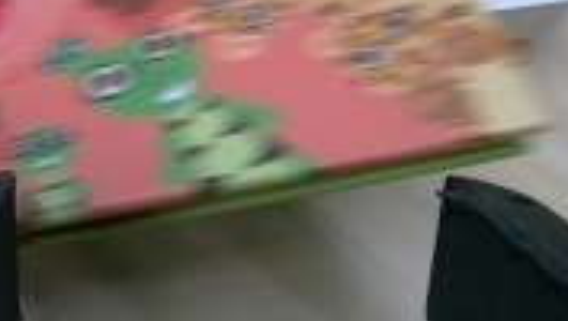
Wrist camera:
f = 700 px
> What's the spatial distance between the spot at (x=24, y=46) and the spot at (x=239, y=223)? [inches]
2.5 inches
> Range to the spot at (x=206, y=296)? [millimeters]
142 millimeters
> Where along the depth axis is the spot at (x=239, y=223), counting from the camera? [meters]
0.153 meters
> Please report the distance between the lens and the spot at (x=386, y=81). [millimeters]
110 millimeters
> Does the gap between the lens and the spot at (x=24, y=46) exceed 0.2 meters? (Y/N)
N
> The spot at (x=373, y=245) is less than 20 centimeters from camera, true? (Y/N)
Y
